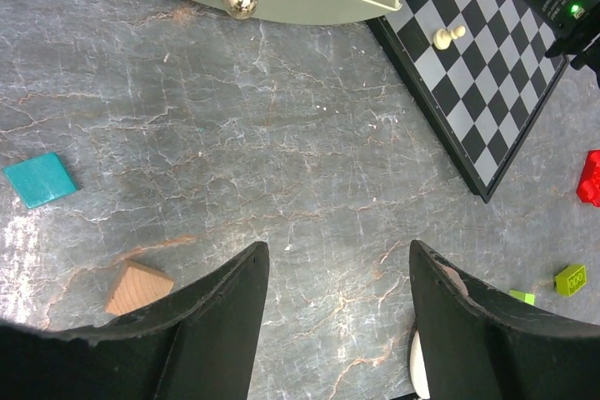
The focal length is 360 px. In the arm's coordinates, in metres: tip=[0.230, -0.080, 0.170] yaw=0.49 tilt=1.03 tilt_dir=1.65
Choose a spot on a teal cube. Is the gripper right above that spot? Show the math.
Teal cube: pixel (38, 177)
Where the gripper would land: (225, 229)
Gap right in the image ≈ -0.112 m
Gap up in the image ≈ 0.035 m
Image right, in the arm's axes = (cos(yaw), sin(yaw)) = (cos(0.49), sin(0.49)) = (0.882, 0.471)
Image up, in the arm's axes = (-sin(yaw), cos(yaw)) = (-0.471, 0.882)
Move = gap right * image right + gap up * image up = -0.112 * (0.882, 0.471) + 0.035 * (-0.471, 0.882) = (-0.115, -0.022) m
Goal = tip + move = (0.230, -0.080) + (-0.115, -0.022) = (0.115, -0.102) m
Distance to move = sqrt((-0.115)^2 + (-0.022)^2) = 0.117 m
Lined up (within 0.02 m)? 0.117 >= 0.02, so no
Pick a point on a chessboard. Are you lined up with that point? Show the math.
Chessboard: pixel (480, 83)
Where the gripper would land: (225, 229)
Gap right in the image ≈ 0.297 m
Gap up in the image ≈ 0.167 m
Image right, in the arm's axes = (cos(yaw), sin(yaw)) = (cos(0.49), sin(0.49)) = (0.882, 0.471)
Image up, in the arm's axes = (-sin(yaw), cos(yaw)) = (-0.471, 0.882)
Move = gap right * image right + gap up * image up = 0.297 * (0.882, 0.471) + 0.167 * (-0.471, 0.882) = (0.183, 0.287) m
Goal = tip + move = (0.230, -0.080) + (0.183, 0.287) = (0.413, 0.207) m
Distance to move = sqrt(0.183^2 + 0.287^2) = 0.340 m
Lined up (within 0.02 m)? 0.340 >= 0.02, so no
